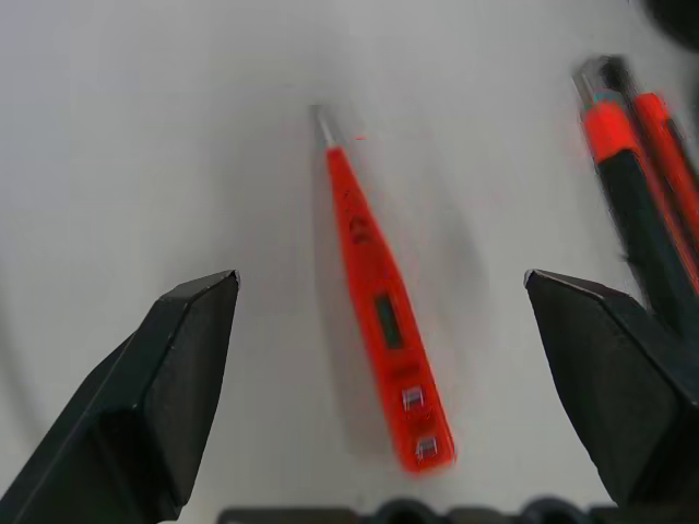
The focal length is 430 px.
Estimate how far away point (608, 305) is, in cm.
7.3
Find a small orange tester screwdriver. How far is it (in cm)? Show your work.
Pixel: (413, 412)
Opposite edges: (318, 106), (431, 468)
Apparent span = √((431 − 318)² + (468 − 106)²) = 379 px
Physical span ≈ 12.6 cm
Distance = focal length × physical span ÷ apparent span = 430 × 12.6 ÷ 379 = 14.3 cm
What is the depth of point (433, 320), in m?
0.146
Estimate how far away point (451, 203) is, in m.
0.155
